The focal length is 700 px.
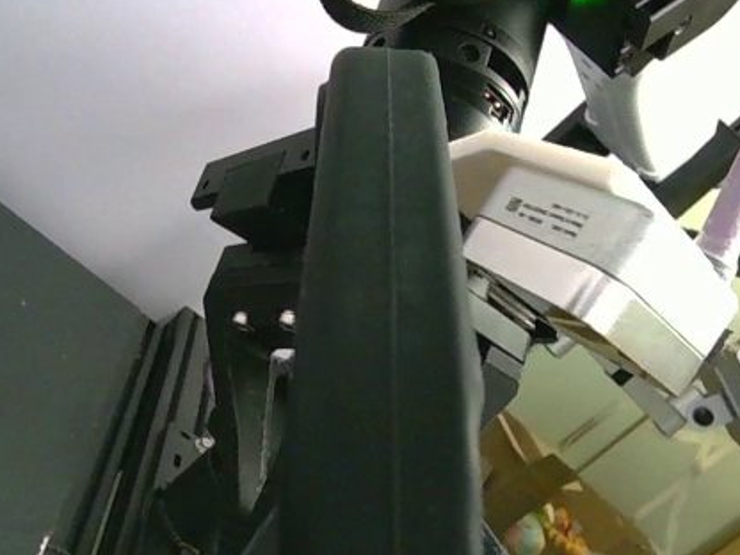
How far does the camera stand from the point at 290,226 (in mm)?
171

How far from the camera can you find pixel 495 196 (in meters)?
0.139

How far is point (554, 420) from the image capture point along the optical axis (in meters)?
3.080

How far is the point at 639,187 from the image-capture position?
125 millimetres

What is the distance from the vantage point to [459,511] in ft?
0.164

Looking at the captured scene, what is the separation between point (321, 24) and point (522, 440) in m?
2.710

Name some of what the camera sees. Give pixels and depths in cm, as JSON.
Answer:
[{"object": "case", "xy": [385, 381], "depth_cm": 5.4}]

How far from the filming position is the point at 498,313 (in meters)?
0.191

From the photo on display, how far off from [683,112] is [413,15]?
237mm

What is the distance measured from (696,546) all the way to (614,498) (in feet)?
1.881

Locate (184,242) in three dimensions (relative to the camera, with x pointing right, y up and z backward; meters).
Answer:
(-0.197, 0.037, -0.740)

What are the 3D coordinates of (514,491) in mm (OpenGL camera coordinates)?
(665, -983, -3201)

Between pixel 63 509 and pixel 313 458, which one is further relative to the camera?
pixel 63 509

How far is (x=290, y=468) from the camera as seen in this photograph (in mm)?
52

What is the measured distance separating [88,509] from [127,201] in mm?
352

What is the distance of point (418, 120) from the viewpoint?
0.244 ft

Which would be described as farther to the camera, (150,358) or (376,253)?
(150,358)
